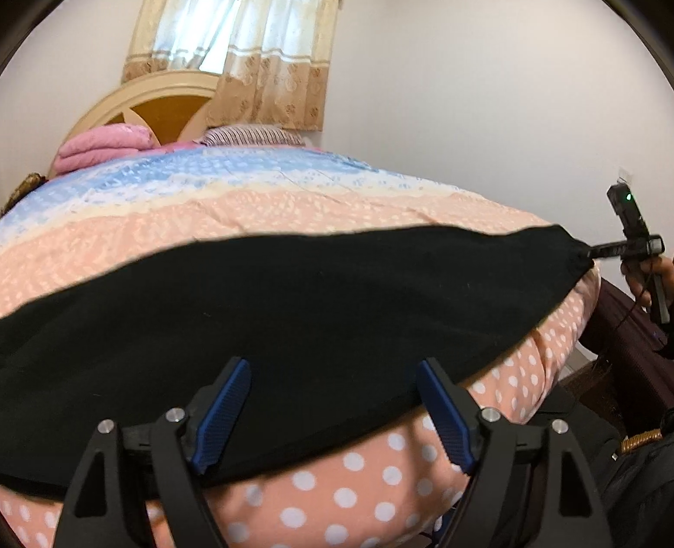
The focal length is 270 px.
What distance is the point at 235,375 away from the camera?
0.09 metres

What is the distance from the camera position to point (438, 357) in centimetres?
14.1

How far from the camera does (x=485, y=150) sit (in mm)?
1253

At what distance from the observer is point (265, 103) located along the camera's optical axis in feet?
4.89

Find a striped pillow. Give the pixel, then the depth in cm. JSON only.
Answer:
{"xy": [253, 136], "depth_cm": 137.0}

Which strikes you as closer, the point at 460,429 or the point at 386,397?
the point at 460,429

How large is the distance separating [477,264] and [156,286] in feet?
0.89

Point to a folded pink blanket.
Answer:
(102, 142)

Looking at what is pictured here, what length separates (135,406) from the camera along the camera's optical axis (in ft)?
0.26

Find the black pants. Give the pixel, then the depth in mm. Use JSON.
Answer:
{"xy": [296, 307], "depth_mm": 147}

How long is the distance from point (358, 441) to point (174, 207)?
0.38m

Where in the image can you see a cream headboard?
[136,104]

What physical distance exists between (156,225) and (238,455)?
0.978ft

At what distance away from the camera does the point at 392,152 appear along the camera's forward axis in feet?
5.93

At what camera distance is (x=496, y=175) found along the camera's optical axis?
4.081 ft

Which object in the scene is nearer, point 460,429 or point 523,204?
point 460,429

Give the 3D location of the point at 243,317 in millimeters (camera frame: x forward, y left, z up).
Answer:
(134, 50, -23)

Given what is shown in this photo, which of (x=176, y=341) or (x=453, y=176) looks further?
(x=453, y=176)

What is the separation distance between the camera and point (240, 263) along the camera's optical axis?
0.546ft

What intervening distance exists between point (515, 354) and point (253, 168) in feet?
2.19

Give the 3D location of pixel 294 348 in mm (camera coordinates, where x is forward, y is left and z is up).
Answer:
(127, 21, -37)

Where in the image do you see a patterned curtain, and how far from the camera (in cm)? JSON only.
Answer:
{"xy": [270, 69], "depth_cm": 137.7}
